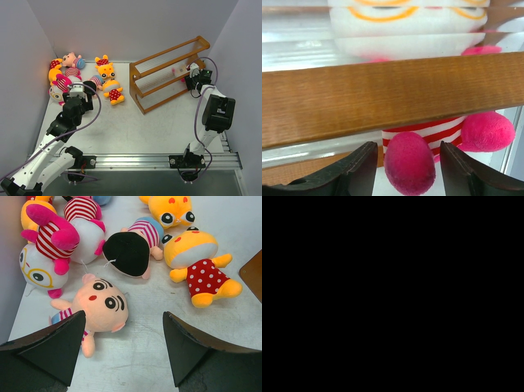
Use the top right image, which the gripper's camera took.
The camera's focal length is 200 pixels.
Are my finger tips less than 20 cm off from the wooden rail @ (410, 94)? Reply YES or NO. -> YES
